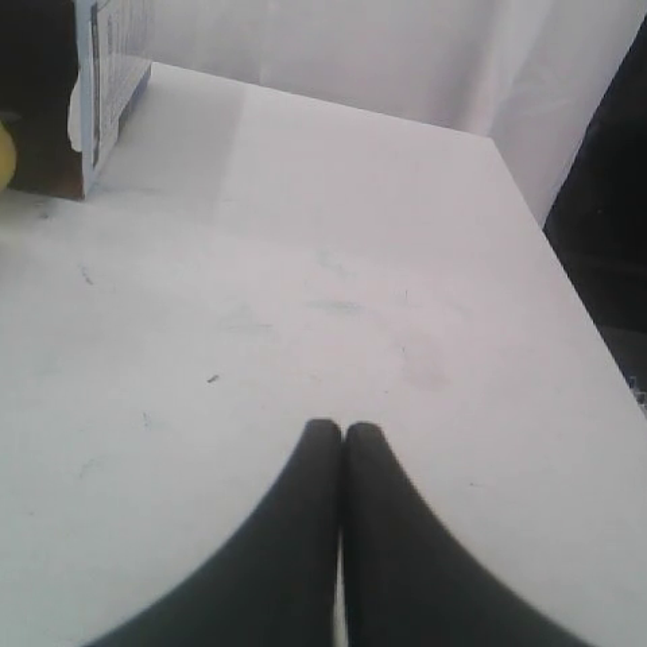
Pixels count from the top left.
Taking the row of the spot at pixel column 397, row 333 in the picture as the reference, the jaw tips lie below it.
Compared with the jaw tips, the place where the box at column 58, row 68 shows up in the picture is higher.
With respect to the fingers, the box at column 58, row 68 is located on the left.
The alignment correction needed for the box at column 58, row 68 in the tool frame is 6.4 inches left and 2.3 inches up.
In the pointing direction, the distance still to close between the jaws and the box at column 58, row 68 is 12.4 inches.
